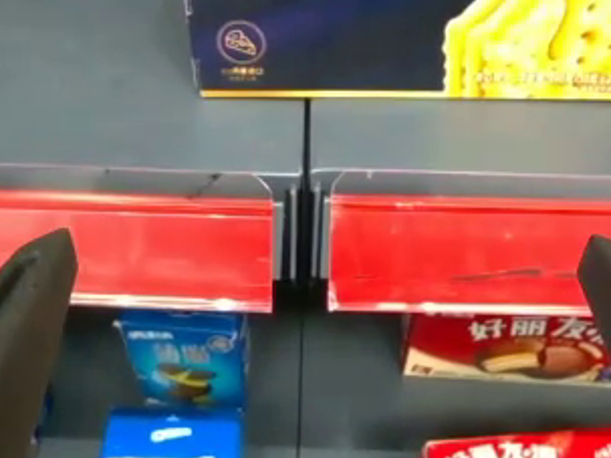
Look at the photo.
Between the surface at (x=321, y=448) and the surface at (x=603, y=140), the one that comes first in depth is the surface at (x=603, y=140).
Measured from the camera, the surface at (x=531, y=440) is 44 cm away.
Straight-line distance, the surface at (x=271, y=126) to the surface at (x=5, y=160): 9 cm.
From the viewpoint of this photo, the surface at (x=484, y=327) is 52 cm away.
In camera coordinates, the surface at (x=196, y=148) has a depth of 23 cm.
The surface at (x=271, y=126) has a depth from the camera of 24 cm.
